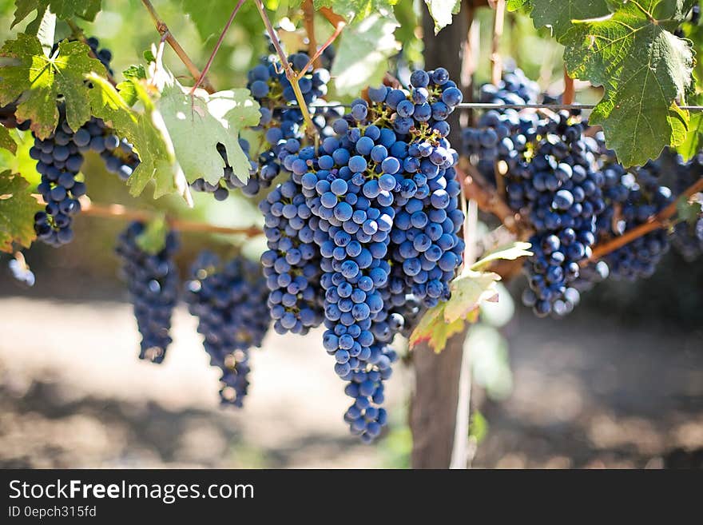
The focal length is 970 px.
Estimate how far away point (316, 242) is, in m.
0.713
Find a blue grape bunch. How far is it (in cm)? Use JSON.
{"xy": [371, 234], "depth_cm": 68.9}
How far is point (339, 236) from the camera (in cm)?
69.2
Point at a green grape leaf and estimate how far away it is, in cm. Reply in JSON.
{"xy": [141, 137], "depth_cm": 69.8}
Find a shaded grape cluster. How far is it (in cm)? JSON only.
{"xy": [556, 205], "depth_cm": 81.8}
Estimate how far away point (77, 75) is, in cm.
73.7
